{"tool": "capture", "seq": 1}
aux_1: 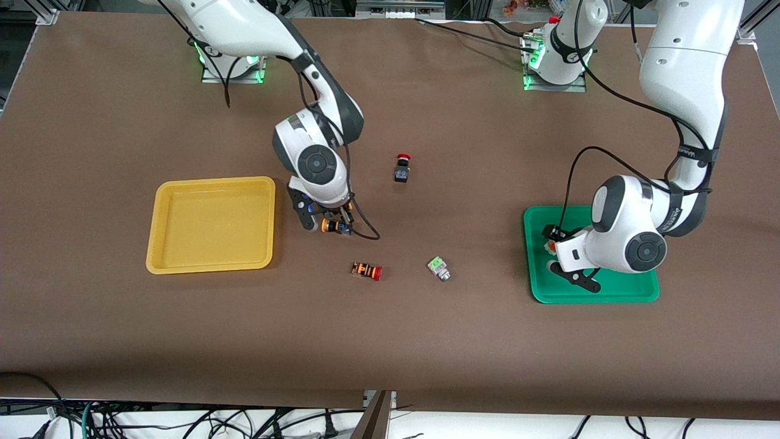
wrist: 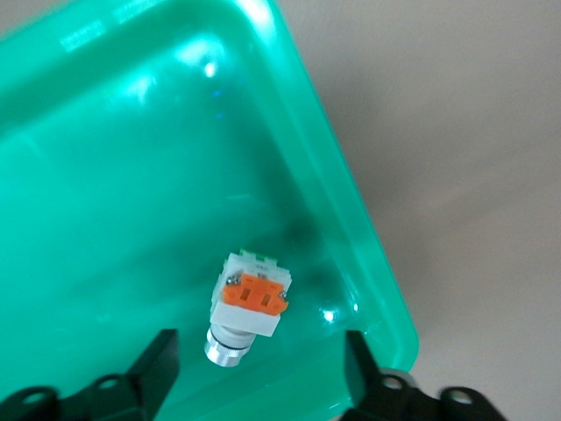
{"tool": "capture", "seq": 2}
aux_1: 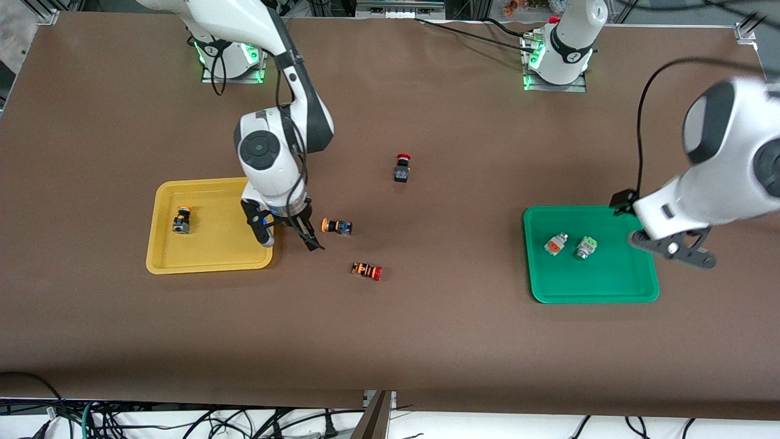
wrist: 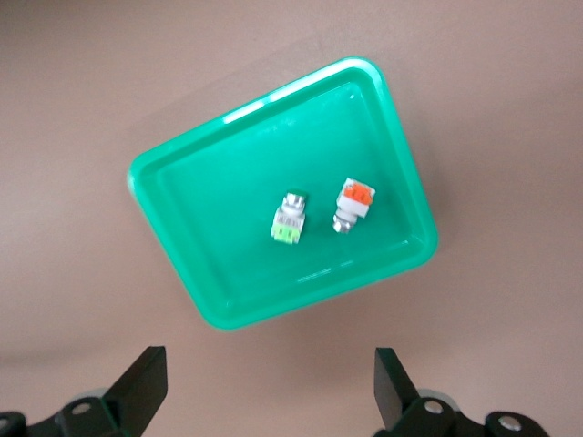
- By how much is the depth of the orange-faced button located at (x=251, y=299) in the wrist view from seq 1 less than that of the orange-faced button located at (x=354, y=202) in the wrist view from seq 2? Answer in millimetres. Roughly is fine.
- 242 mm
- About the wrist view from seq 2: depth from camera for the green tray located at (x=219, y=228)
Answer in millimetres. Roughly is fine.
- about 477 mm
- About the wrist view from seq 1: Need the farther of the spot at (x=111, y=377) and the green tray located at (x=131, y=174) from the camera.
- the green tray located at (x=131, y=174)
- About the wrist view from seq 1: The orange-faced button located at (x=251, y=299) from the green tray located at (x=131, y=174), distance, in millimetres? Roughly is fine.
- about 89 mm
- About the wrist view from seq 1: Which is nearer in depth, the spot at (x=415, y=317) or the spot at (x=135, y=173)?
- the spot at (x=135, y=173)
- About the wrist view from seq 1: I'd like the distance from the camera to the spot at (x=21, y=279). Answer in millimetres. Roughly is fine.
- about 186 mm
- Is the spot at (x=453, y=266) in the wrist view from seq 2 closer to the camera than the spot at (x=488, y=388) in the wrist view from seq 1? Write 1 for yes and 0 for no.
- 0
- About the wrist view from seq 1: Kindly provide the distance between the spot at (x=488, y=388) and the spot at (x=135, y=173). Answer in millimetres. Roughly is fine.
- about 317 mm
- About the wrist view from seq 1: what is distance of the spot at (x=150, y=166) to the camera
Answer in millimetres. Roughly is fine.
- about 175 mm
